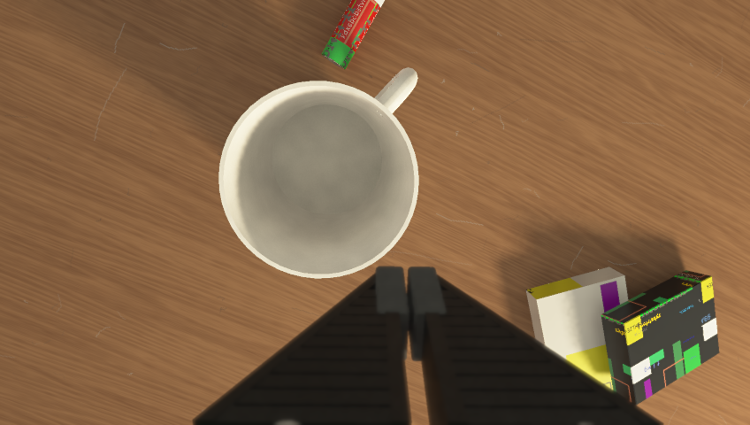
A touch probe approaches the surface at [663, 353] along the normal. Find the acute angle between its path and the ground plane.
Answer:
72 deg.
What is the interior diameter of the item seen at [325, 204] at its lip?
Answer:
8.8cm.
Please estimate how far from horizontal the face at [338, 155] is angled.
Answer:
0 deg.
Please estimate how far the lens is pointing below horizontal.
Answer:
78 deg.
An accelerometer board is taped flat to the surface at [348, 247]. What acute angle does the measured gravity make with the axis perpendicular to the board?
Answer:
88 deg.
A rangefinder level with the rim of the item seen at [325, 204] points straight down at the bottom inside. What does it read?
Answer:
11.4cm.
